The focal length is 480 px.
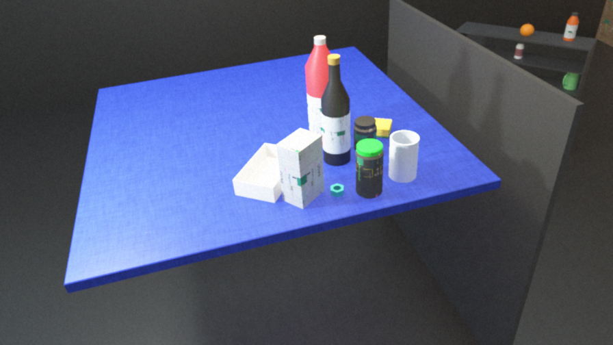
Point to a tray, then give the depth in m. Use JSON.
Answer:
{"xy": [260, 174], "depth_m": 1.299}

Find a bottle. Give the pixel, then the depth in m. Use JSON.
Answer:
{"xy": [335, 117], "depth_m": 1.228}

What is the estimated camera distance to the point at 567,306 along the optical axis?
78.09 inches

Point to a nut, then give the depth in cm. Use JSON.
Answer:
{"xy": [336, 190], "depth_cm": 119.6}

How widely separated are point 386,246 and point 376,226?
6.18 inches

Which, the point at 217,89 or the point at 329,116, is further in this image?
the point at 217,89

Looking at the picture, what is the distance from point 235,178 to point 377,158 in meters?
0.36

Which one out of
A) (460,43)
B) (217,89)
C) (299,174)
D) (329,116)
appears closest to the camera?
(299,174)

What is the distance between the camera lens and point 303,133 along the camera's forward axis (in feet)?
3.76

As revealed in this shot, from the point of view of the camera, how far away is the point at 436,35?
1.70 metres

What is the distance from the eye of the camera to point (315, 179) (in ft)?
3.85

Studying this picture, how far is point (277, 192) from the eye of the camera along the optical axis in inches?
47.35

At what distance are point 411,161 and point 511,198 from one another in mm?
471

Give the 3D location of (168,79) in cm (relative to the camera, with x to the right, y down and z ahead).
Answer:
(-54.5, -36.6, 188.8)

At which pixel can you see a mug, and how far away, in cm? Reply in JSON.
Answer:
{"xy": [403, 156], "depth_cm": 118.7}

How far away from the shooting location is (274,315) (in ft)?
6.69

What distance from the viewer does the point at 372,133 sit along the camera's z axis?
131.3cm

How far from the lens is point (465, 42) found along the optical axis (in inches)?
60.30

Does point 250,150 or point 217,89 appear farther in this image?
point 217,89

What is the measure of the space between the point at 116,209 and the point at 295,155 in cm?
49.5

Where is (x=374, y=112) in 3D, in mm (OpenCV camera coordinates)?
(222, -195, 1555)
